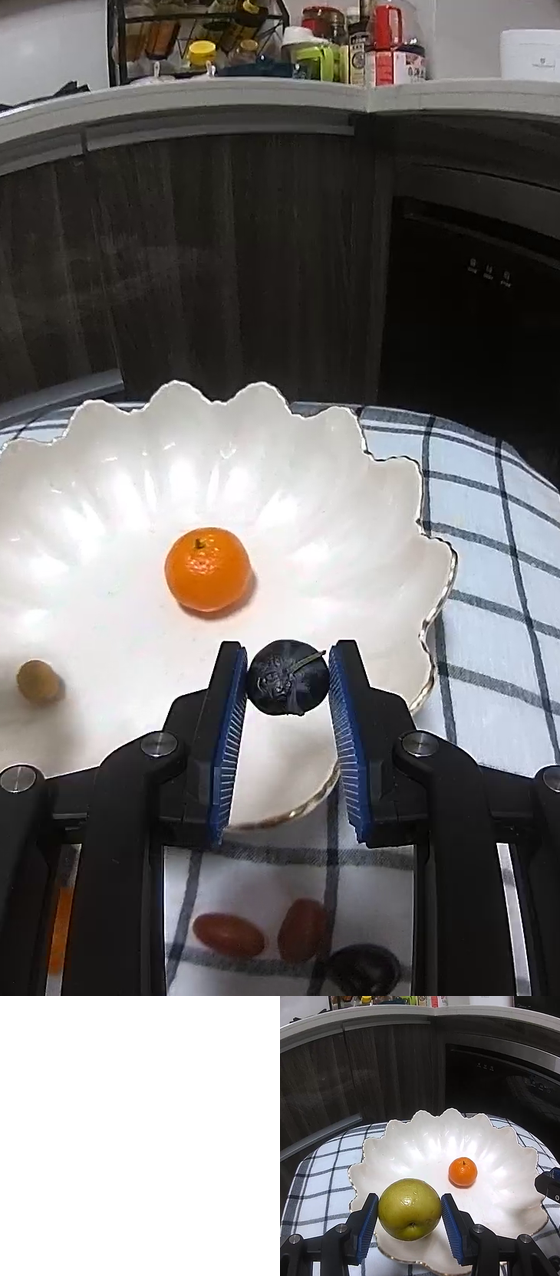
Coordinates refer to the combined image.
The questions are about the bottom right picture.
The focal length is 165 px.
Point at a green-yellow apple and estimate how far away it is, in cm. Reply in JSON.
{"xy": [410, 1209], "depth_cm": 10.0}
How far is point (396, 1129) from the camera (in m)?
0.29
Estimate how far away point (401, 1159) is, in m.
0.29
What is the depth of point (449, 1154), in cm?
31.0
